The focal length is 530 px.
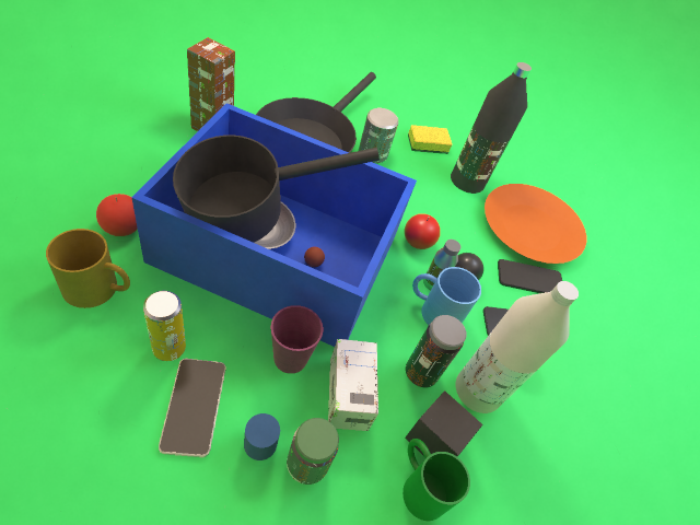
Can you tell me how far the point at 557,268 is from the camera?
1159mm

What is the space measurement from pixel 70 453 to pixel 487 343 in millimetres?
633

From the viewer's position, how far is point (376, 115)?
1.194 meters

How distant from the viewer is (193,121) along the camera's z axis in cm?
119.6

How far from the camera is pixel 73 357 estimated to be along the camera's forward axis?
835 millimetres

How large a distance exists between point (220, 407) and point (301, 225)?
1.358 feet

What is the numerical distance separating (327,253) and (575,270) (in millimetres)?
556

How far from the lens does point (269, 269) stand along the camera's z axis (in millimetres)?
839

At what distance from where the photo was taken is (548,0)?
2.047 meters

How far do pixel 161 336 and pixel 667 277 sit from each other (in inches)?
43.20

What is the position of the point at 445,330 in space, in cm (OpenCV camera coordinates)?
(14.8, 10.6, 81.7)

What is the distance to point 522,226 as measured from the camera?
3.984 ft

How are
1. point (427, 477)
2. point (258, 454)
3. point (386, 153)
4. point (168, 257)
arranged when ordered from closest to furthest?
1. point (258, 454)
2. point (427, 477)
3. point (168, 257)
4. point (386, 153)

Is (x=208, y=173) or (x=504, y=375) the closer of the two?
(x=504, y=375)

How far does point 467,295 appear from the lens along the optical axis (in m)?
0.996

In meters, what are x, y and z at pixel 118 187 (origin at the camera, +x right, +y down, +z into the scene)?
(-0.468, -0.152, 1.065)

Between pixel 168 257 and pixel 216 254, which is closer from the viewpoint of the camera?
pixel 216 254
